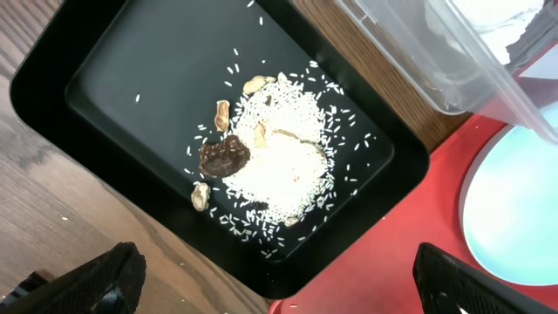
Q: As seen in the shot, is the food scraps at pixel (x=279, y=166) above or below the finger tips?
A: The food scraps at pixel (x=279, y=166) appears above the finger tips in the shot.
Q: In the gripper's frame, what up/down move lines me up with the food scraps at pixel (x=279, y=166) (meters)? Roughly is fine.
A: The gripper should go 0.04 meters down.
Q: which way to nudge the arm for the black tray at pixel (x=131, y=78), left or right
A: Left.
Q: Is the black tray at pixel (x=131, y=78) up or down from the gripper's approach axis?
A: Move the gripper up.
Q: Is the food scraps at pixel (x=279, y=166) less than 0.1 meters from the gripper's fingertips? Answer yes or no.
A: No.
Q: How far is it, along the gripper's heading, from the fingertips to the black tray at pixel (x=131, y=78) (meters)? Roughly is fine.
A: Still 0.16 meters.
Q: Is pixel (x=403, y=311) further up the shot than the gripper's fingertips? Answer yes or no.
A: No.
